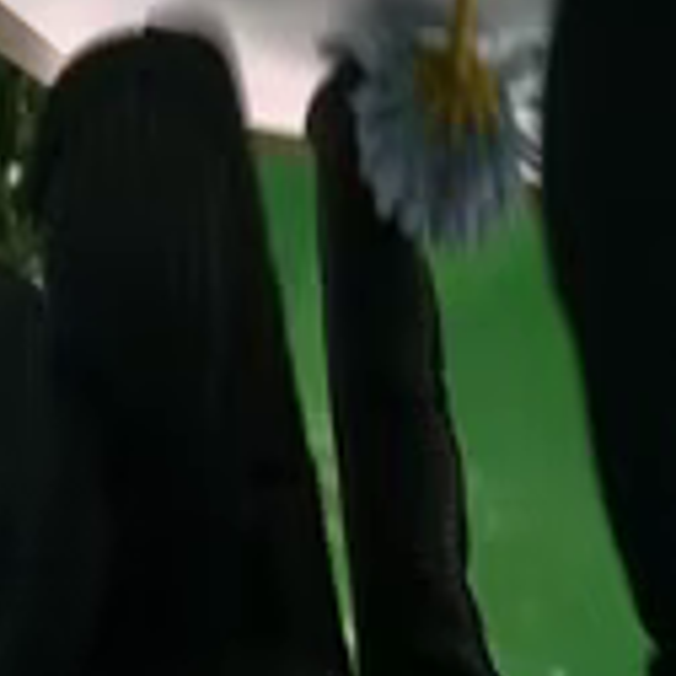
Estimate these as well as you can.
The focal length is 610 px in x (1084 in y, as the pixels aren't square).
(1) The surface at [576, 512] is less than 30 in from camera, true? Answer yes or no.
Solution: No
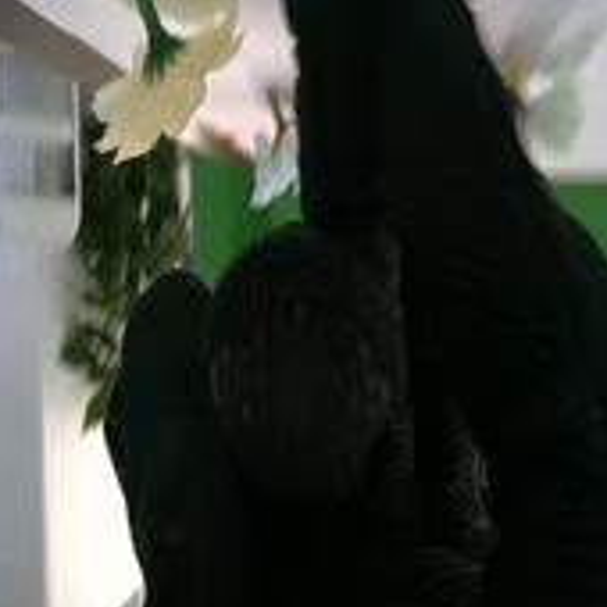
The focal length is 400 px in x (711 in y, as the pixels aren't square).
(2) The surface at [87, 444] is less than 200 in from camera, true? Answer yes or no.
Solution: Yes
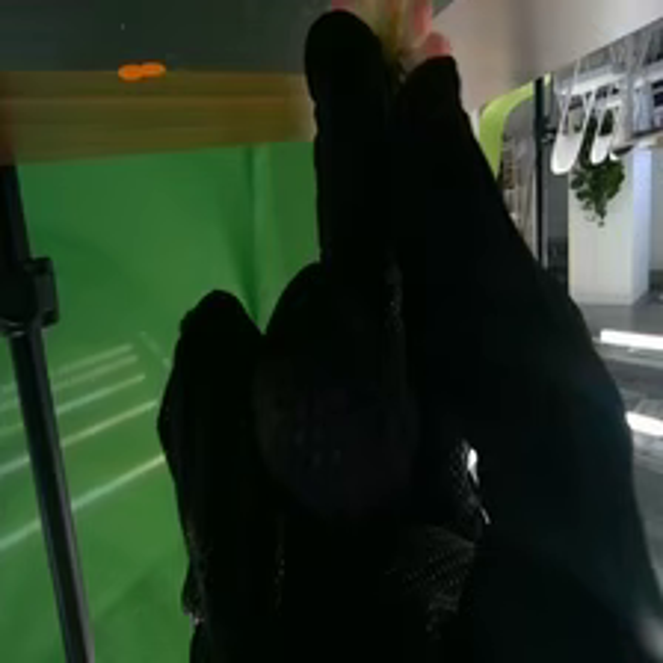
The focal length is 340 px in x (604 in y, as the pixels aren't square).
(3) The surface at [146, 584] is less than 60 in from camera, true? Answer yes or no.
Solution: Yes
